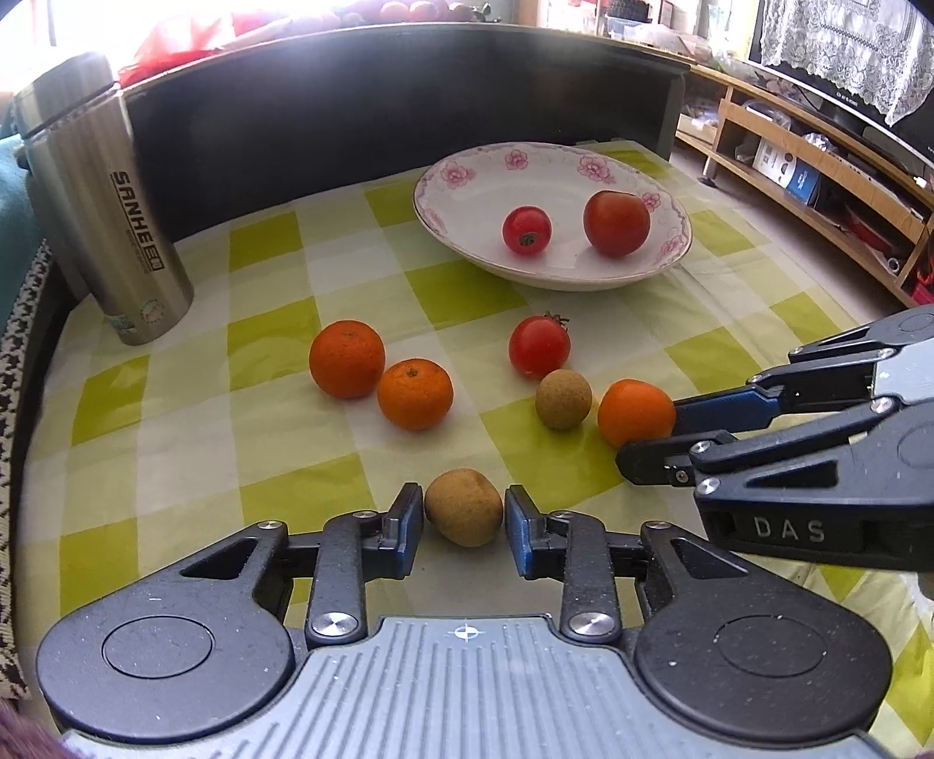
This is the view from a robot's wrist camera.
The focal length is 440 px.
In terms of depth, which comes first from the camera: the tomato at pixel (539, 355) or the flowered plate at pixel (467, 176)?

The tomato is closest.

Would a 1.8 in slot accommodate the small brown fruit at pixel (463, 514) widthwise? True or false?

true

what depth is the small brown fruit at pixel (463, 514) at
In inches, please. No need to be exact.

Maybe 5 in.

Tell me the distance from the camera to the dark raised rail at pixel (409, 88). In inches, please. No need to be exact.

Roughly 11 in.

